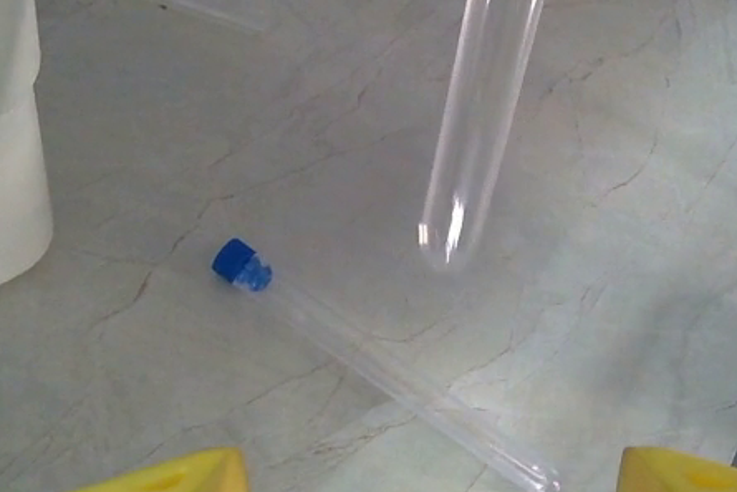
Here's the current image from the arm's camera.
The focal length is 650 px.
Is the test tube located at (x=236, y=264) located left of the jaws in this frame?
Yes.
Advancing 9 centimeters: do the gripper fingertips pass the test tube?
No.
